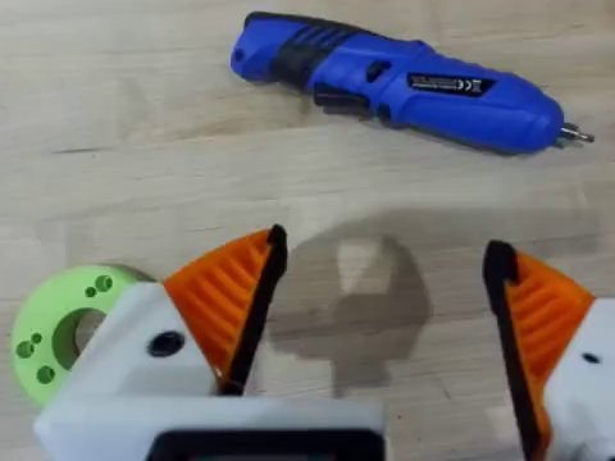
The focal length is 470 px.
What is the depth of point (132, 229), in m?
0.30
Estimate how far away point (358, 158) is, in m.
0.31
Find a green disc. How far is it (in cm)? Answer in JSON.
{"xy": [58, 336], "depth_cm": 27.6}
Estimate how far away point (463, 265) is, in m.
0.30
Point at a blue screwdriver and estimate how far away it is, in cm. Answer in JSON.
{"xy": [400, 87], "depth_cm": 27.5}
